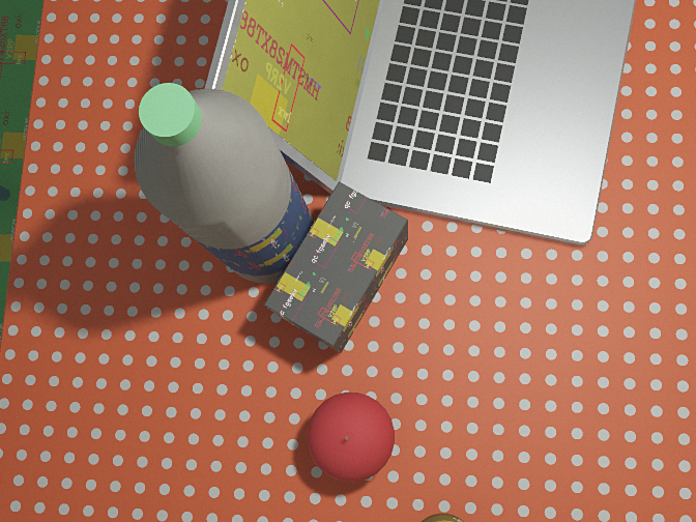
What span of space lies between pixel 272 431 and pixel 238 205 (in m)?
0.276

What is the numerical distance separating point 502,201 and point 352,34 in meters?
0.195

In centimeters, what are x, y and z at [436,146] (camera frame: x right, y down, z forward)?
(7.9, -10.1, 72.7)

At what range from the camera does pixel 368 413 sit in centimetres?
64.3

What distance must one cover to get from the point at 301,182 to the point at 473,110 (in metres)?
0.167

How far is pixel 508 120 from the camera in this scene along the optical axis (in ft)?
2.386

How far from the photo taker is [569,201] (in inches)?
27.95

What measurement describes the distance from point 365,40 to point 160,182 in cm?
31.8

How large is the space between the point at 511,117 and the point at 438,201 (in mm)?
100

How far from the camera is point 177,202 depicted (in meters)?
0.488

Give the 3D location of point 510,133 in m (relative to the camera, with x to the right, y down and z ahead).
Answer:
(0.143, -0.113, 0.725)

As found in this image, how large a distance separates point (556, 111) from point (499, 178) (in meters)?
0.080

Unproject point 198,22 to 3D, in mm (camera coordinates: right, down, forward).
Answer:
(-143, -227, 780)

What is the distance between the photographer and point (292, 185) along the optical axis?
1.936ft

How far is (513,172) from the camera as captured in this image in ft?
2.356

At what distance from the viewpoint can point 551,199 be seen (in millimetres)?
711

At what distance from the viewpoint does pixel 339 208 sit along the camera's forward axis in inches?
25.85

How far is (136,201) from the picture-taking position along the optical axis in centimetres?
75.2
